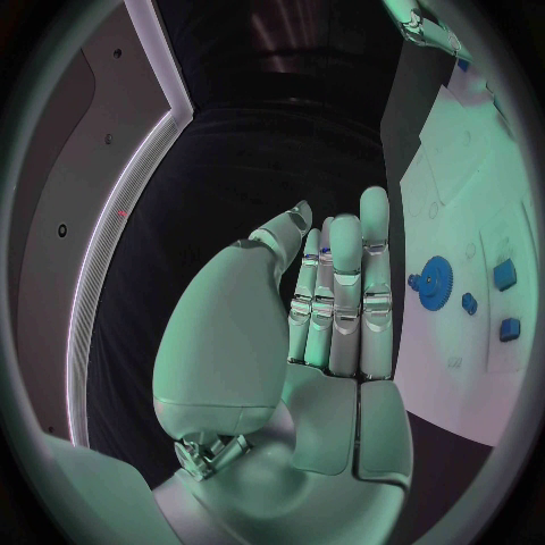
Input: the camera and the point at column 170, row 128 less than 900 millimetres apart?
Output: No.
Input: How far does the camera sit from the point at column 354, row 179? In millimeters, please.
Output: Around 700 millimetres.
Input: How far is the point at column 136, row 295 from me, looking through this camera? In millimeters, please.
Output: Its depth is about 745 millimetres.
